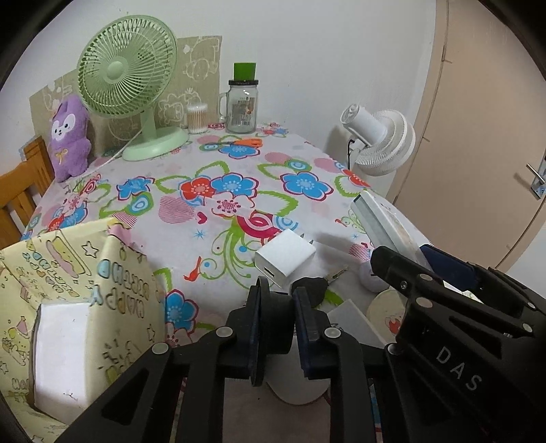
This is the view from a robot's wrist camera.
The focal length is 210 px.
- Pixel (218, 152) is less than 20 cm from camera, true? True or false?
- False.
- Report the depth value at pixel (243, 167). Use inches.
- 13.5 in.
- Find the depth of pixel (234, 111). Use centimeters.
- 42.6 cm.
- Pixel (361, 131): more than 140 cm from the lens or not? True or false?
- False.
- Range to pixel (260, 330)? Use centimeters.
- 9.3 cm.
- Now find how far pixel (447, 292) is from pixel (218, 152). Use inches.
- 16.5 in.
